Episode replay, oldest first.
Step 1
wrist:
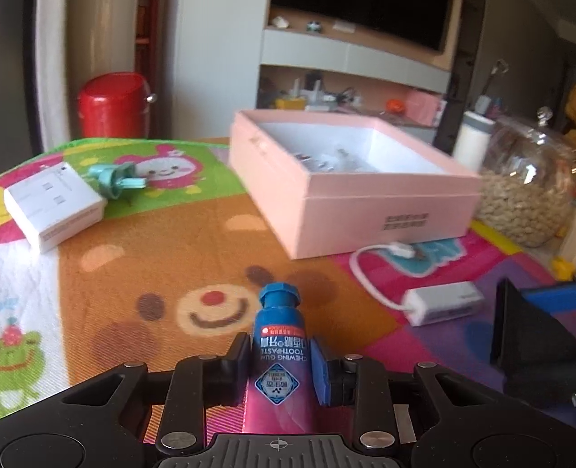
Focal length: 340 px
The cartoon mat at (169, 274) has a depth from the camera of 21.7 centimetres.
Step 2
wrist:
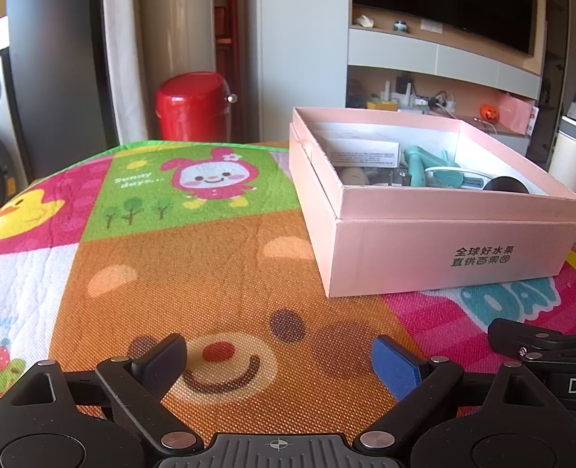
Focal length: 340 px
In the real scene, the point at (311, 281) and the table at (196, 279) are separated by 7.1 centimetres, point to point.
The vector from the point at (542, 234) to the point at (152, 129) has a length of 113.4 centimetres.
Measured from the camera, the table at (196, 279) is 20.1 centimetres away.
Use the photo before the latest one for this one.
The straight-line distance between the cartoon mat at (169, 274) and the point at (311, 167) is 24.1 centimetres.
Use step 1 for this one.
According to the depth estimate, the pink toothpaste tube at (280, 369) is 12.5 centimetres from the camera.
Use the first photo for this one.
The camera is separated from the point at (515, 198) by 57.2 centimetres.
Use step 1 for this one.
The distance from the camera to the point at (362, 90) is 236.7 centimetres.
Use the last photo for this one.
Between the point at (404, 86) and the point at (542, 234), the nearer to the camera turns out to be the point at (542, 234).
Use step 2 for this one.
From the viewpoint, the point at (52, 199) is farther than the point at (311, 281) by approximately 9.6 centimetres.
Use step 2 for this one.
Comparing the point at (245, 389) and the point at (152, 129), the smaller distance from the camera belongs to the point at (245, 389).
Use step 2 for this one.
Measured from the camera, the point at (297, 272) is 20.9 centimetres away.
